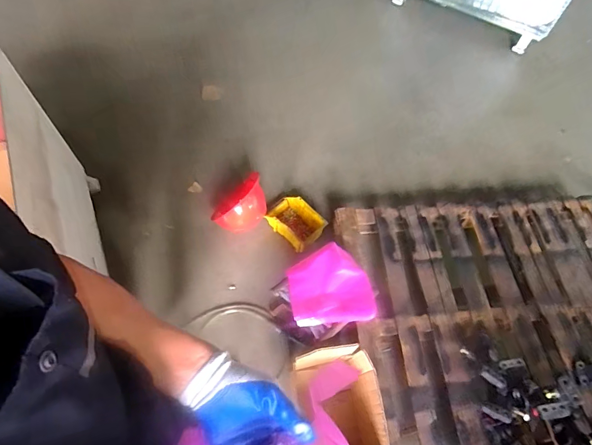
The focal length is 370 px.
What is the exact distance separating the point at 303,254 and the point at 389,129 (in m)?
0.968

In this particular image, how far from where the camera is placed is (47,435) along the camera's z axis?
218mm

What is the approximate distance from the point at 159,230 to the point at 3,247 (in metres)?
1.470

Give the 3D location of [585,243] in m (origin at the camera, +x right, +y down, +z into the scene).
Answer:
(1.231, 0.091, 1.570)

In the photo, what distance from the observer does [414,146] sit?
2005 millimetres

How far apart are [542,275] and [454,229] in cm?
37.6

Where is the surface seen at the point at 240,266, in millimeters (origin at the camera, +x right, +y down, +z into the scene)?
(-236, 184, 1565)

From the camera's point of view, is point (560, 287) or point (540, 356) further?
point (560, 287)

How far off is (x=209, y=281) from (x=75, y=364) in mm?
1304

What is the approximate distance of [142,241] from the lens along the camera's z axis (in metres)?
1.594

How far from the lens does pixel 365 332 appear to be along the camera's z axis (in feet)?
4.200

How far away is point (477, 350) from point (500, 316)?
19.9 centimetres

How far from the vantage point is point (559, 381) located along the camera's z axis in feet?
3.873

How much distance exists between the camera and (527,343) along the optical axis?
1284 millimetres

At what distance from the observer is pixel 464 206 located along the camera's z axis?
1641 millimetres

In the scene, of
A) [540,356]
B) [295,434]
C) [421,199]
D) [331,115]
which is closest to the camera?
[295,434]

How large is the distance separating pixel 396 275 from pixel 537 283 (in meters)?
0.574

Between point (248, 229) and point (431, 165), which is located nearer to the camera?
point (248, 229)

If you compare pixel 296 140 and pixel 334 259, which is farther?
pixel 296 140

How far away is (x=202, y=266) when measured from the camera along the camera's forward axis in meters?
1.569

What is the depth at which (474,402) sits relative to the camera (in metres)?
1.212

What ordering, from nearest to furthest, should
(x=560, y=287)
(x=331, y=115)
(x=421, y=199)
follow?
(x=560, y=287) < (x=421, y=199) < (x=331, y=115)

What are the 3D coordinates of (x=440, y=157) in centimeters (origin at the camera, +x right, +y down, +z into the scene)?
(76.4, -34.2, 195.7)
